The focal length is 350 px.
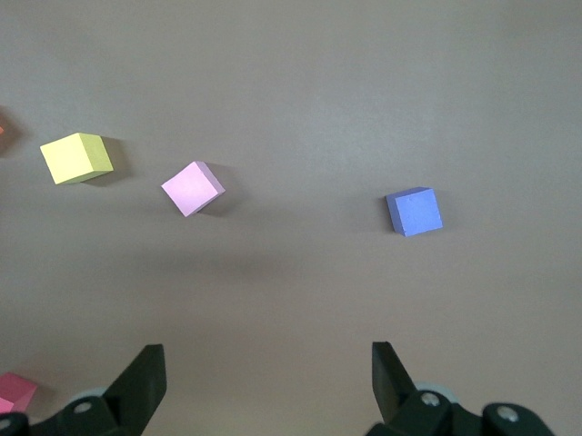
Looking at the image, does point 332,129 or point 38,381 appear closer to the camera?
point 332,129

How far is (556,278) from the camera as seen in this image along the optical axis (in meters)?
0.592

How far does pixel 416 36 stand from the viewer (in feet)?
1.779

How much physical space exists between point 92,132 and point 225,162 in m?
0.224

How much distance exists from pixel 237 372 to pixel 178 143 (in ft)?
1.349

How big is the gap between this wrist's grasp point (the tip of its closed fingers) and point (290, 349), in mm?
486

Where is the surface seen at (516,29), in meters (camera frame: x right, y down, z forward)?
(0.346, -0.294, 0.538)

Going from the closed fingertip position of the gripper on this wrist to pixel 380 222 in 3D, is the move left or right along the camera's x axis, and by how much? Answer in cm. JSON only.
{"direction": "right", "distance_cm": 15.6}

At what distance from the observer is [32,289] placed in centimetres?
61.0

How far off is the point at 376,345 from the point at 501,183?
1.766ft

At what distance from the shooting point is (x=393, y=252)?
23.29 inches

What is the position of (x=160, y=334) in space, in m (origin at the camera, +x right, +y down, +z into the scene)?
(-0.234, 0.204, 0.618)

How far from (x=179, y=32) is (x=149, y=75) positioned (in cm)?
8.3

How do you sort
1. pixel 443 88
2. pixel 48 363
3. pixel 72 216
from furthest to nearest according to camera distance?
pixel 48 363 > pixel 72 216 > pixel 443 88

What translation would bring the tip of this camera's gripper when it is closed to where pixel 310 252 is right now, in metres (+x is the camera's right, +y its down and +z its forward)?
(0.040, -0.003, 0.430)

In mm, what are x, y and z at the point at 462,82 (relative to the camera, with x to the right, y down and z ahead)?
(267, -217, 550)

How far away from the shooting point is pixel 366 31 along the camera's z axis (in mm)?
542

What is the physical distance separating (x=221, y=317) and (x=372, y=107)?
1.422 feet

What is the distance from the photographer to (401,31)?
1.777 ft

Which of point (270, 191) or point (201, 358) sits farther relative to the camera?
point (201, 358)

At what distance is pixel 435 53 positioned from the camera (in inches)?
21.47

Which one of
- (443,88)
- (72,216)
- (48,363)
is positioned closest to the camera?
(443,88)

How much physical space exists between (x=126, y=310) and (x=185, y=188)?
26.1cm

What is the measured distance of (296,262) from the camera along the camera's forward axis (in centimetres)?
59.7

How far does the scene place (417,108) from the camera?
55.8 centimetres

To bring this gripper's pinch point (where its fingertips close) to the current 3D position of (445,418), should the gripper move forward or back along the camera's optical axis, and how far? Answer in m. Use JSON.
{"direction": "back", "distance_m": 0.067}

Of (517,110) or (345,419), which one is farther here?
(345,419)
